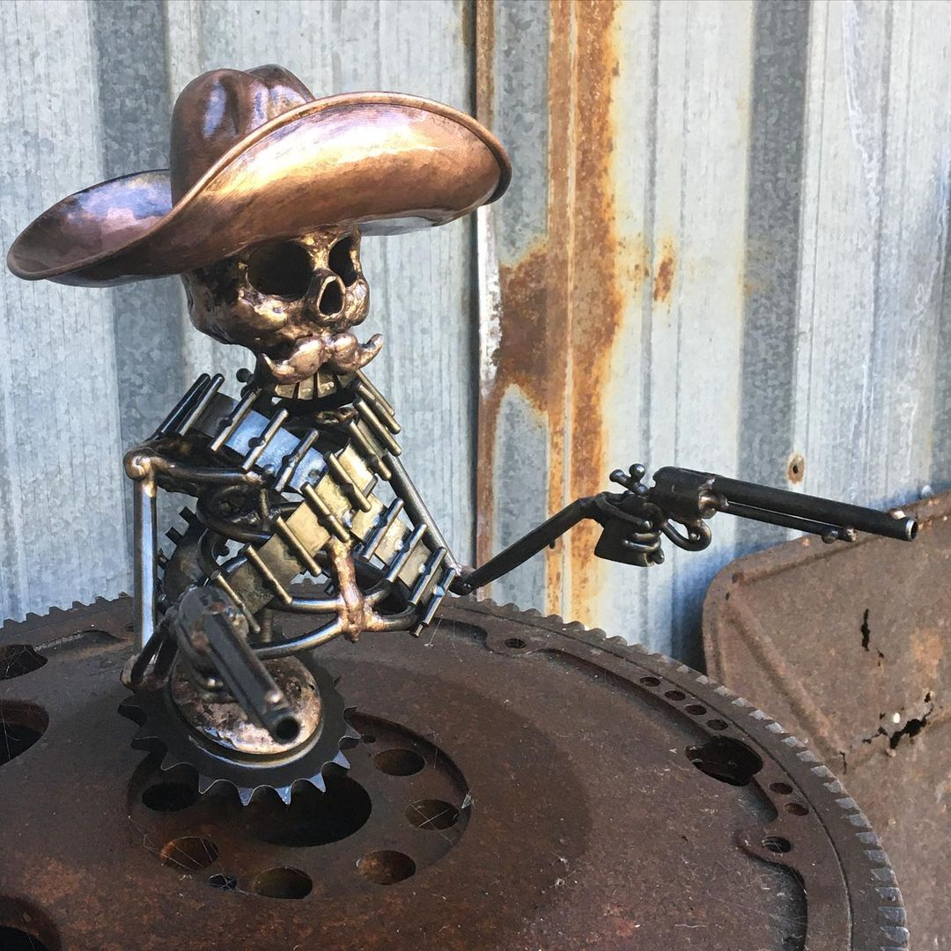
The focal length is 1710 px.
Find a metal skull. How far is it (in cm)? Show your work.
Location: (288, 304)
Edge pixels: (186, 294), (368, 309)
Size in pixels = √((368 − 186)² + (309 − 294)²) = 183 px
Actual size ≈ 5.2 cm
Distance from the camera = focal length × actual size / size in pixels = 1710 × 5.2 / 183 = 48.6 cm
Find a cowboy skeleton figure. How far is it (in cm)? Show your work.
Location: (301, 412)
Edge pixels: (282, 72), (321, 785)
Size in pixels = √((321 − 282)² + (785 − 72)²) = 714 px
Actual size ≈ 20.5 cm
Distance from the camera = focal length × actual size / size in pixels = 1710 × 20.5 / 714 = 49.1 cm
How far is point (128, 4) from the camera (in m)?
0.639
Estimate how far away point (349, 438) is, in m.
0.510
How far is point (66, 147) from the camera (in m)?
0.640
